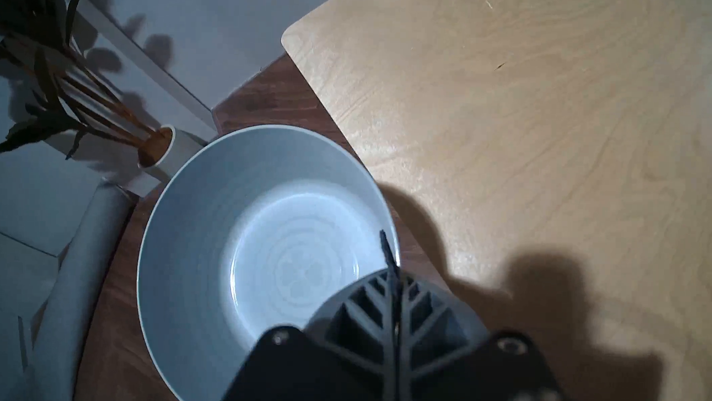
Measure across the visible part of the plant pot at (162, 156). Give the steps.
Actual size ≈ 22.0 cm
Edges: (146, 172), (186, 132)
Size in the image = √((186 − 146)² + (172 − 132)²) = 57 px
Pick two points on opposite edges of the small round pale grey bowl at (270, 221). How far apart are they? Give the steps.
Actual size ≈ 12.0 cm
Edges: (144, 337), (354, 158)
Size in the image = √((354 − 144)² + (337 − 158)²) = 276 px
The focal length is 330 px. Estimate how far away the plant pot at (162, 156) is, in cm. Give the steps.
Distance = focal length × actual size ÷ size in the image = 330 × 22.0 ÷ 57 = 127.4 cm
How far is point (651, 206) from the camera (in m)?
0.158
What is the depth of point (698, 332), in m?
0.127
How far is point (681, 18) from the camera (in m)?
0.200
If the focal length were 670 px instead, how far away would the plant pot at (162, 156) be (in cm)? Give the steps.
Distance = focal length × actual size ÷ size in the image = 670 × 22.0 ÷ 57 = 258.6 cm
